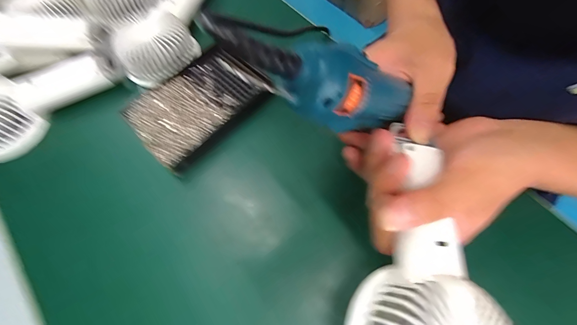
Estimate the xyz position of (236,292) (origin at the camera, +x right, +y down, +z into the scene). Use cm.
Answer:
(-9.8, 24.5, 51.0)

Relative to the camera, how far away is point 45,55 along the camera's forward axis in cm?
30.1

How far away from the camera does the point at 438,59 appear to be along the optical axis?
201mm

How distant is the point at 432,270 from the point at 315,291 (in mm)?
400

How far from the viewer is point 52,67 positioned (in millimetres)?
294

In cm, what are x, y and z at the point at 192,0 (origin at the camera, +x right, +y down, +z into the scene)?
(-12.0, -20.4, 33.8)

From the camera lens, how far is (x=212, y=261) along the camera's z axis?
1.747 feet

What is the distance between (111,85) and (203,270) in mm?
365

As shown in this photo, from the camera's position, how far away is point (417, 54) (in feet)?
0.668

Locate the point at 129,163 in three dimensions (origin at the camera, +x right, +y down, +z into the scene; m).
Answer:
(-0.282, 0.002, 0.478)

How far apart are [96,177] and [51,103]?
185 mm

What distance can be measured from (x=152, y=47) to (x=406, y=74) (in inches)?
10.17

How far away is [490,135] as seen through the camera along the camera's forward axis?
18.1 centimetres

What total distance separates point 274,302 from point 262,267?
2.74 inches

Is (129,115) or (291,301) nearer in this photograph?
(129,115)

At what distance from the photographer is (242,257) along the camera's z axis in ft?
1.812

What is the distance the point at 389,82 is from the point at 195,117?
0.184 m

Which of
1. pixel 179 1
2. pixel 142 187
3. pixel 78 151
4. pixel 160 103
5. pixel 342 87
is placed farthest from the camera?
pixel 142 187

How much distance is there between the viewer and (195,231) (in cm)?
54.2

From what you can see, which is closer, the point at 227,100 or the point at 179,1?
the point at 227,100

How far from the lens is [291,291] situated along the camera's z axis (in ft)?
1.687

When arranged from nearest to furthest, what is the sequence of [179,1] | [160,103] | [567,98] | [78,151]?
[567,98]
[160,103]
[179,1]
[78,151]

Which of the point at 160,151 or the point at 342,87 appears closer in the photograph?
the point at 342,87
